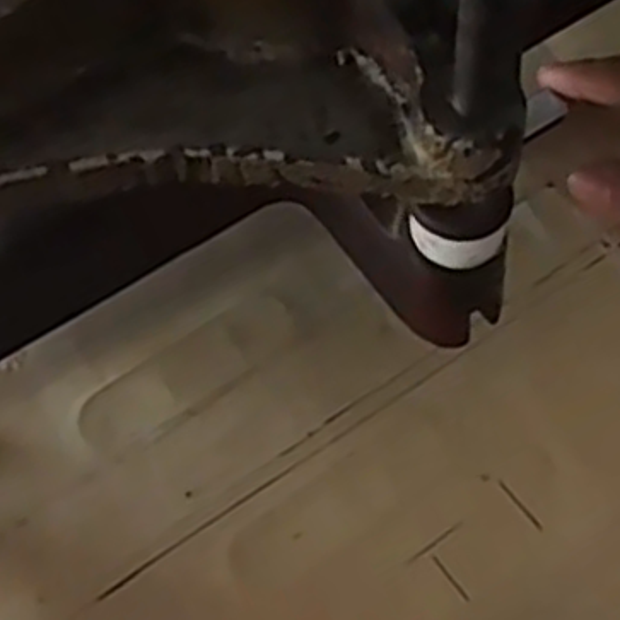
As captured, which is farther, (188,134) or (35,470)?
(35,470)

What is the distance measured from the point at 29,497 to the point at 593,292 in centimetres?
17.3

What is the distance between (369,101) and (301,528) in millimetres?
125

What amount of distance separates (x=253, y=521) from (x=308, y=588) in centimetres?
2.3

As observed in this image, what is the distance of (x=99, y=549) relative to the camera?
0.969ft

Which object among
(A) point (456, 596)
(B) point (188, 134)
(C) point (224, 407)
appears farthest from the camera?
(C) point (224, 407)

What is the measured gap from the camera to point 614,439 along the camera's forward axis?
1.005ft

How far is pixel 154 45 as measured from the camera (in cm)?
23.2

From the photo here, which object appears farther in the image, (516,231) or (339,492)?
(516,231)

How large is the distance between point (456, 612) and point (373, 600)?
22mm

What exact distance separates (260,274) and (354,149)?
0.395ft

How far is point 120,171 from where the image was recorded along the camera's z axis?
0.733ft

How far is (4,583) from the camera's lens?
29.4cm

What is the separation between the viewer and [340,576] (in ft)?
0.95

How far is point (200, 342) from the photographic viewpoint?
32.5cm

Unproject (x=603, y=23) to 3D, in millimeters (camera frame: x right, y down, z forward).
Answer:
(99, -97, 362)

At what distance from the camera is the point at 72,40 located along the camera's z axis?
0.23 meters

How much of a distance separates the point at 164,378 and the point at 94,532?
0.155 feet

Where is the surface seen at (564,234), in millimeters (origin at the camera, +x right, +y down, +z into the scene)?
(80, -24, 337)

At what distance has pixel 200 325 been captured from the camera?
327 millimetres

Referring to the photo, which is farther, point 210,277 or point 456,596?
point 210,277

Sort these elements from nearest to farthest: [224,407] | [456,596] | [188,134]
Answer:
[188,134] → [456,596] → [224,407]

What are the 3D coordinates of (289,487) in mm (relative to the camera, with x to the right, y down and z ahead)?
(-5, 48, 302)
